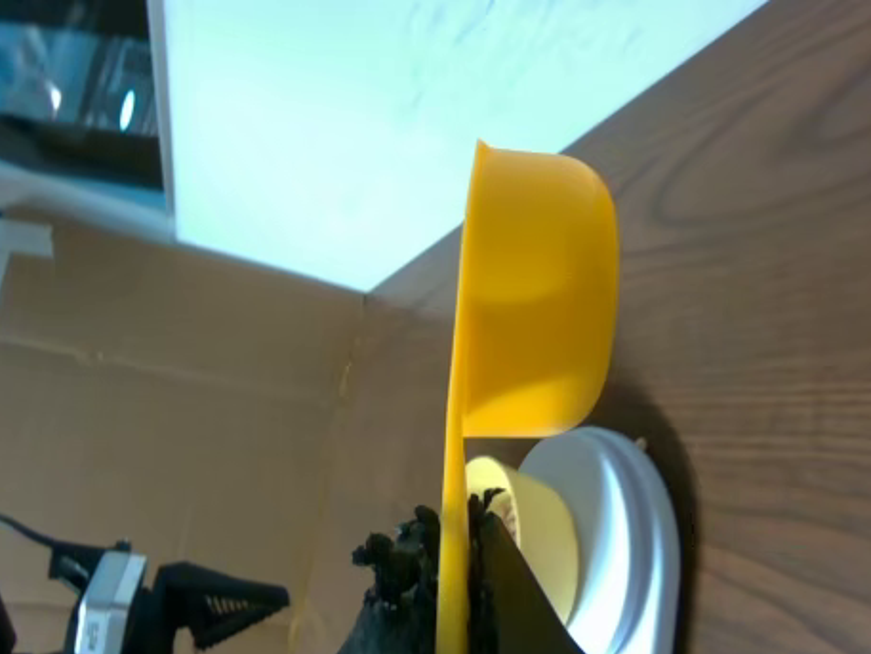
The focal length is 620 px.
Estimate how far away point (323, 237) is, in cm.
92.0
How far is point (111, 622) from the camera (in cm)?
33.0
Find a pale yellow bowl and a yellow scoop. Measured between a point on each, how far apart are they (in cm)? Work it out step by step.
Pale yellow bowl: pixel (530, 508), depth ≈ 33.5 cm
Yellow scoop: pixel (540, 237), depth ≈ 11.0 cm
Offset in the image plane ≈ 11.4 cm
Depth offset = 33.5 − 11.0 = 22.5 cm
Total distance = √(offset in the image plane² + depth offset²) = √(11.4² + 22.5²) = 25.2 cm
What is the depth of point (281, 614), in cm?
105.0
